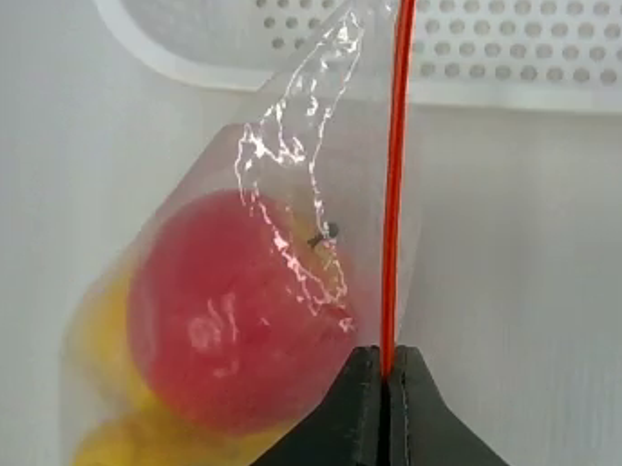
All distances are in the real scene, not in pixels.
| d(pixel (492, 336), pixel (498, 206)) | 6.0 centimetres |
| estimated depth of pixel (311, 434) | 9.6 centimetres |
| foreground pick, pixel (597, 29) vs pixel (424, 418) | pixel (424, 418) |
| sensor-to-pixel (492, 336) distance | 31.5 centimetres |
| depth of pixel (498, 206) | 32.2 centimetres |
